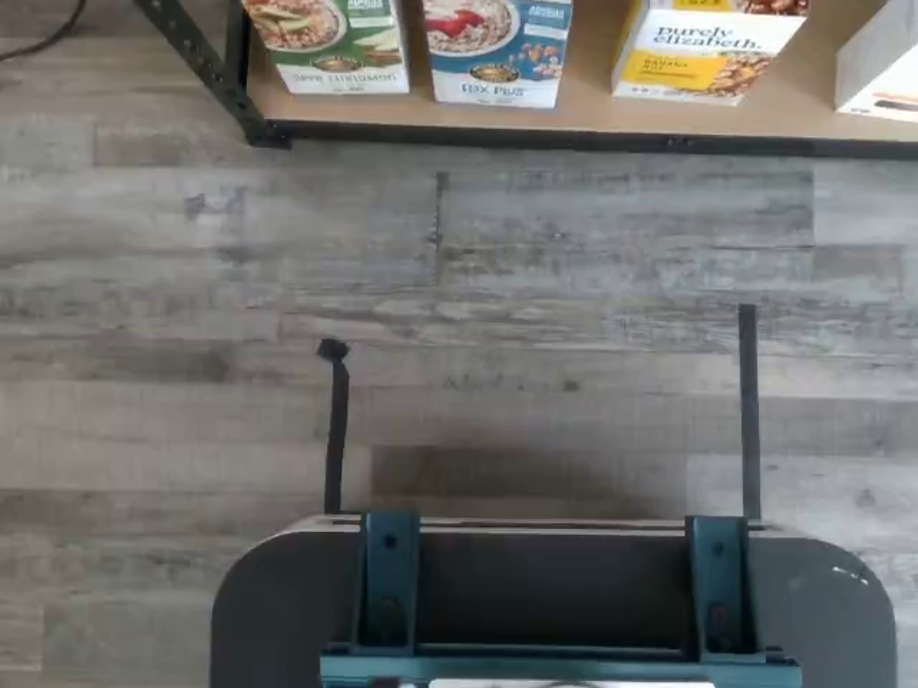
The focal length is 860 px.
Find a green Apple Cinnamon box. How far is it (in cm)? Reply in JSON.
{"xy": [330, 46], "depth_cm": 79.9}
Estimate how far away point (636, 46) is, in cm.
78.5
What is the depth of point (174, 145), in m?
1.003
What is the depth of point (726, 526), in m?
0.616
